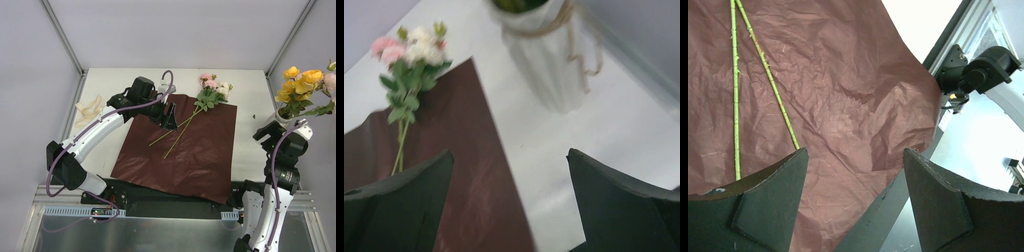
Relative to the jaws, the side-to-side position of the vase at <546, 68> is 1.4 inches right.
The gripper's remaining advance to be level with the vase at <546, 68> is 4.1 inches.
